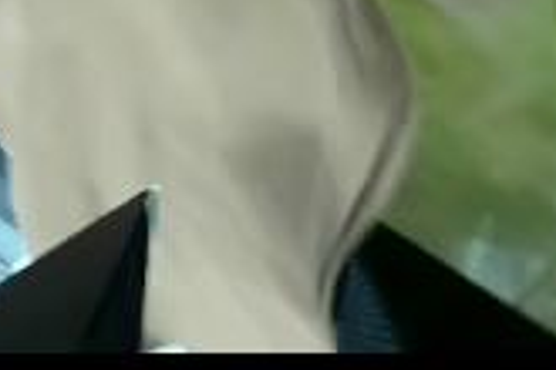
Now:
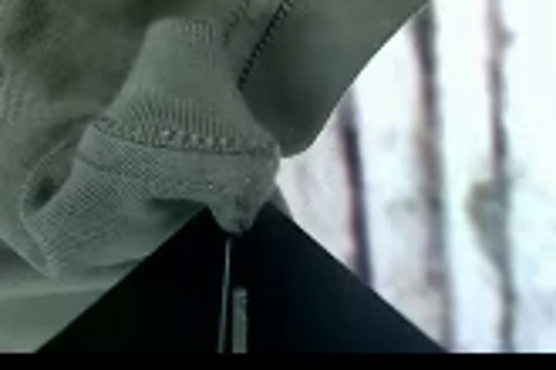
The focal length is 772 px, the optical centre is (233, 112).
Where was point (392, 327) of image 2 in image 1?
on the gripper
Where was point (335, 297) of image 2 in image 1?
on the gripper
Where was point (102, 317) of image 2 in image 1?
on the gripper
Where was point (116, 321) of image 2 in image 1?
on the gripper
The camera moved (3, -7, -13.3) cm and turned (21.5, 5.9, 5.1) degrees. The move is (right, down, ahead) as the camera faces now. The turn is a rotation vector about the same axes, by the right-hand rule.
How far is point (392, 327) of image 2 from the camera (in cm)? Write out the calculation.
In image 1: it moves with the camera, so can't triangulate
Estimated depth ≈ 12.9 cm
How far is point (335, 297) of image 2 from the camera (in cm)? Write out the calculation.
In image 1: it moves with the camera, so can't triangulate
Estimated depth ≈ 13.9 cm
